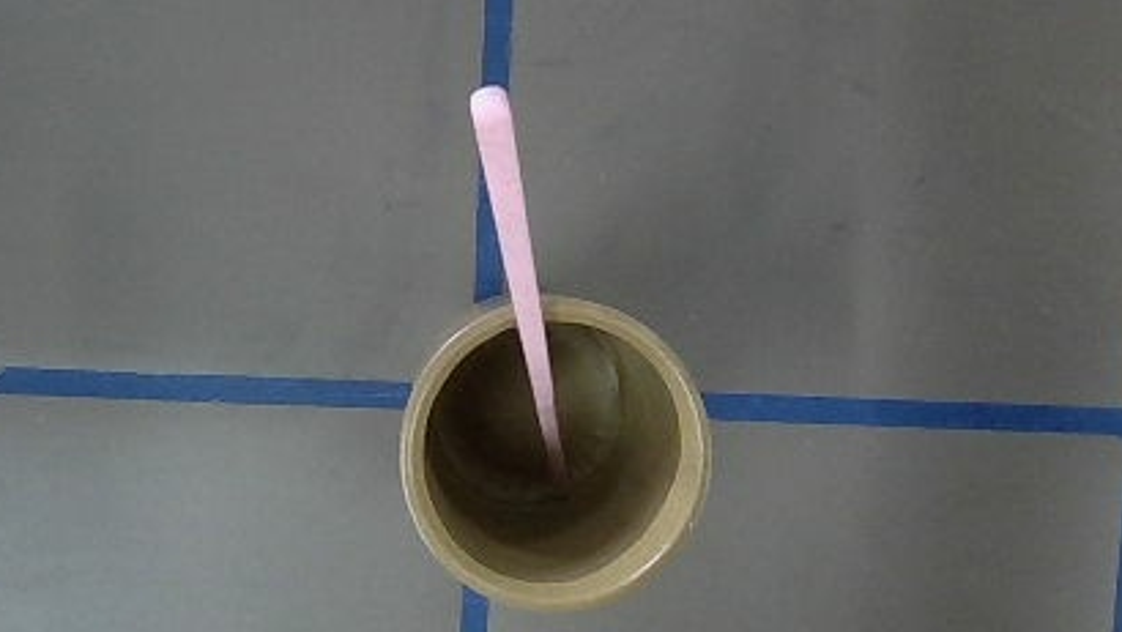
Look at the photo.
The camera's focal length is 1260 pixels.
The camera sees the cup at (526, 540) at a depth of 15.3 inches.
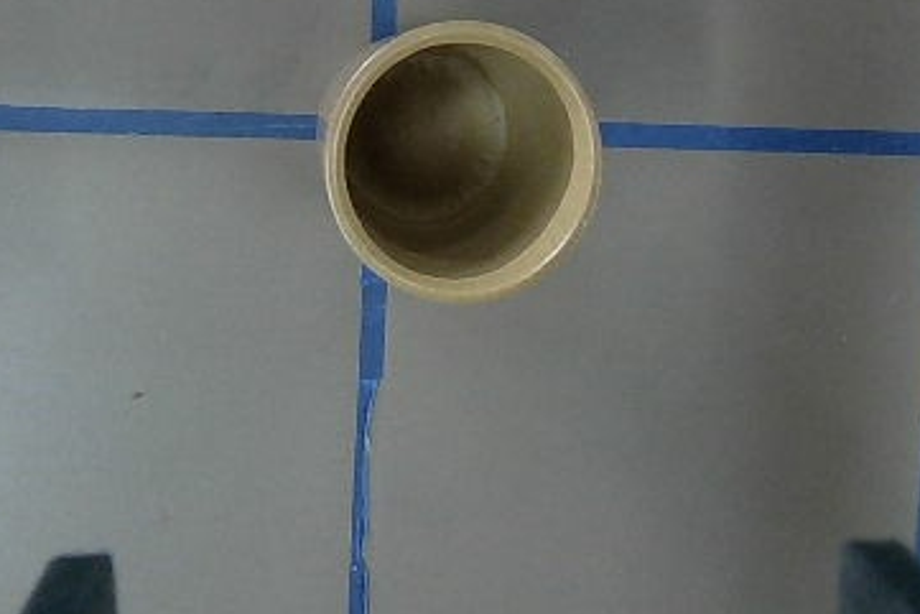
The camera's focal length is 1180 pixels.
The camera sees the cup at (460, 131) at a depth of 18.1 inches.
